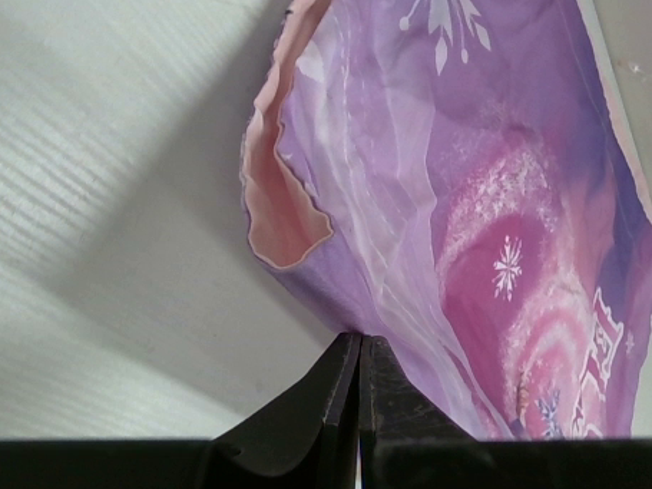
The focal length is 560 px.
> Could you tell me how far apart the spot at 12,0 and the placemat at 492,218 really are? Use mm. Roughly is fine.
253 millimeters
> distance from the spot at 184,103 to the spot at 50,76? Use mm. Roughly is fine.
40 millimeters
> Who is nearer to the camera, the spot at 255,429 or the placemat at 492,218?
the spot at 255,429
